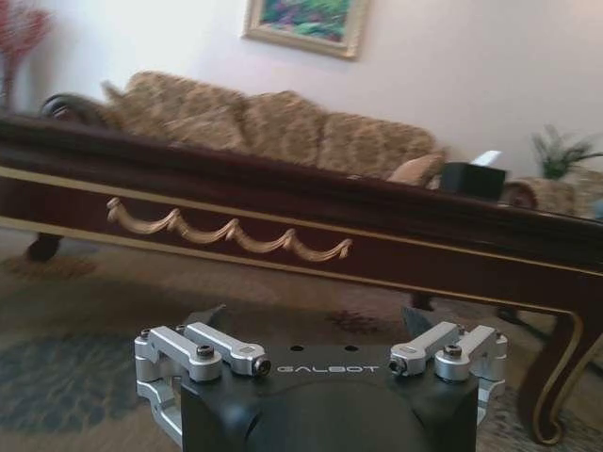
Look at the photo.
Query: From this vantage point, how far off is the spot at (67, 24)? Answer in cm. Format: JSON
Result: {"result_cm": 246.5}
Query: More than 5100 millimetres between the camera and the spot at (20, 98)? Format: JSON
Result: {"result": false}
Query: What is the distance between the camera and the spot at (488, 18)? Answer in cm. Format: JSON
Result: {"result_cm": 262.4}
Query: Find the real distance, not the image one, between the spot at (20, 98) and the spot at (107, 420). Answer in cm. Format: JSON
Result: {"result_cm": 269.2}
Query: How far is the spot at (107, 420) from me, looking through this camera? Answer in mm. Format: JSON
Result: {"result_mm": 653}
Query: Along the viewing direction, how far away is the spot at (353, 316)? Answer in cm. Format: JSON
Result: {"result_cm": 137.5}
